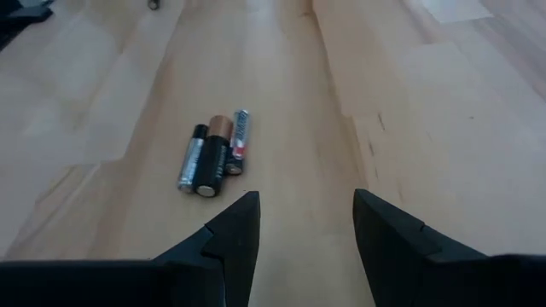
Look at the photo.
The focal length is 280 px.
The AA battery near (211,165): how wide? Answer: about 1.4 centimeters
